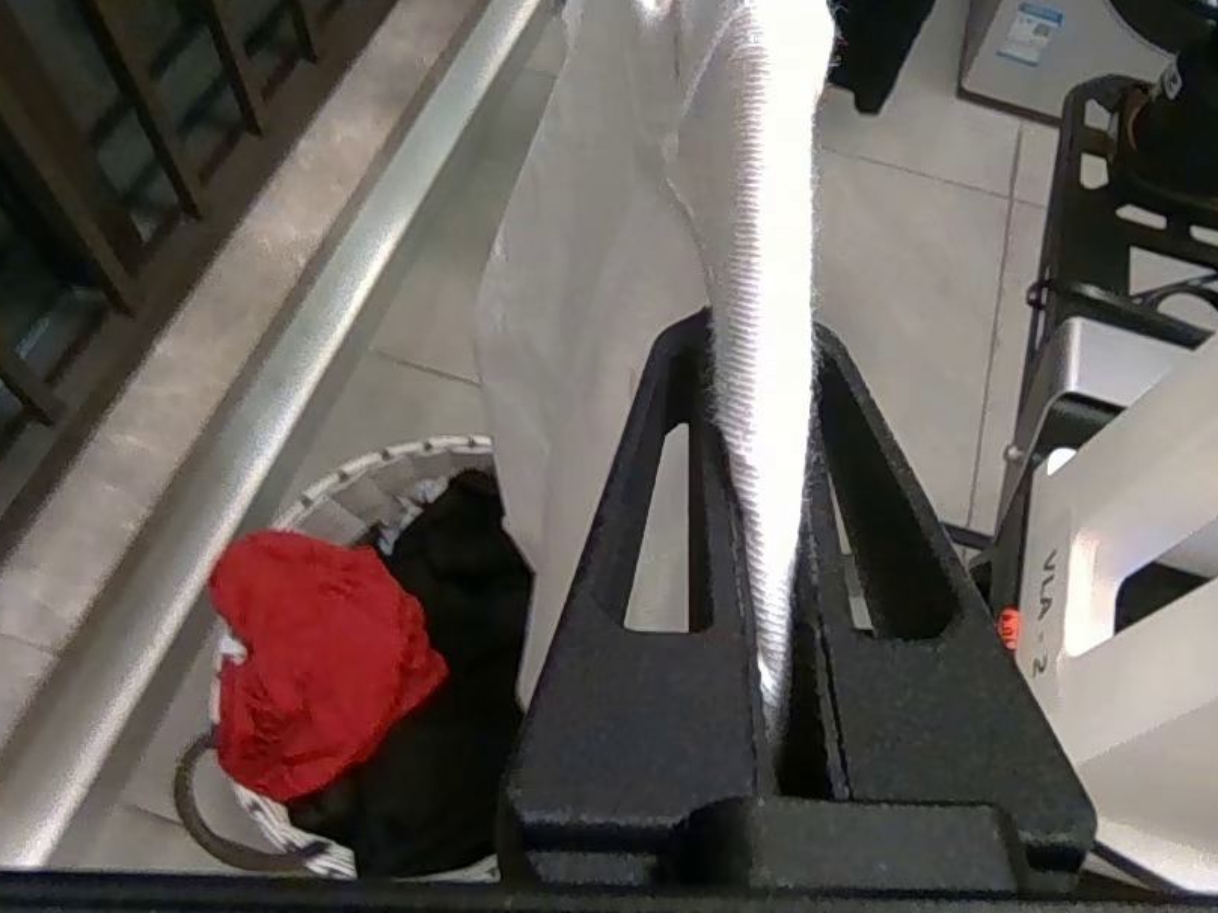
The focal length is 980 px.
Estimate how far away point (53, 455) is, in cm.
86.9
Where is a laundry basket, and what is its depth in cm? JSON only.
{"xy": [364, 500], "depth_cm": 90.2}
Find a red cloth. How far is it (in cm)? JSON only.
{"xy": [344, 666], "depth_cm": 76.3}
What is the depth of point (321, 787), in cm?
75.2
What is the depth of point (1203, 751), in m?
0.333
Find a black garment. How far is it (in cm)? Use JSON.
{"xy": [410, 809], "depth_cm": 73.2}
